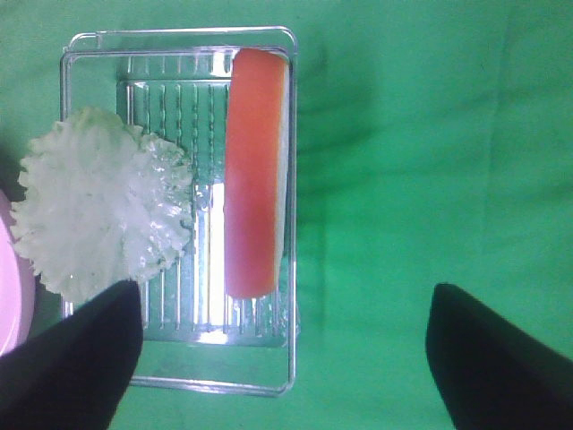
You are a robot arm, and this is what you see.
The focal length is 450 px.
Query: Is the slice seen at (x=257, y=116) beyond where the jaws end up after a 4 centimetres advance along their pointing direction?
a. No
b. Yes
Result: b.
